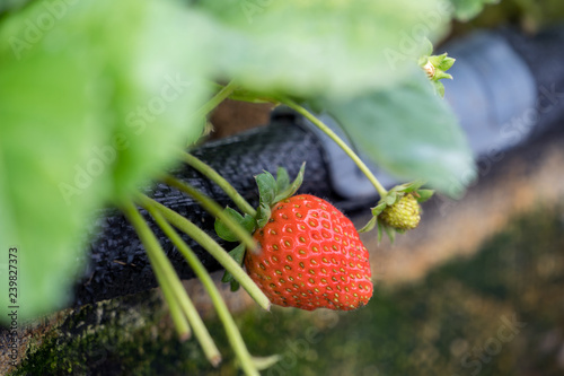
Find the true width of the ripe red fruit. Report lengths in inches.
1.4 inches
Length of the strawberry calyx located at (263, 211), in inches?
1.8 inches
